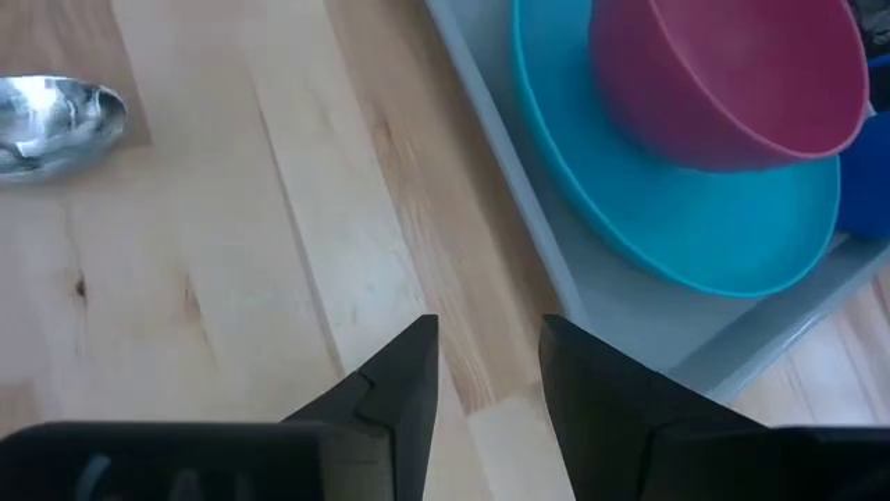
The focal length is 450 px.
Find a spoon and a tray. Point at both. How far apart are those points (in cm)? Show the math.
Spoon: at (63, 113), depth ≈ 15.3 cm
Tray: at (702, 338), depth ≈ 26.9 cm
Offset across the image ≈ 30.0 cm
Depth offset = 26.9 - 15.3 = 11.6 cm
Total distance = √(offset across the image² + depth offset²) = √(30.0² + 11.6²) = 32.2 cm
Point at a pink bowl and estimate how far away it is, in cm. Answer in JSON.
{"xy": [733, 77], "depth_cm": 27.2}
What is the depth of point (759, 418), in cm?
27.7
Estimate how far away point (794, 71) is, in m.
0.26
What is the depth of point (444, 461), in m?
0.20
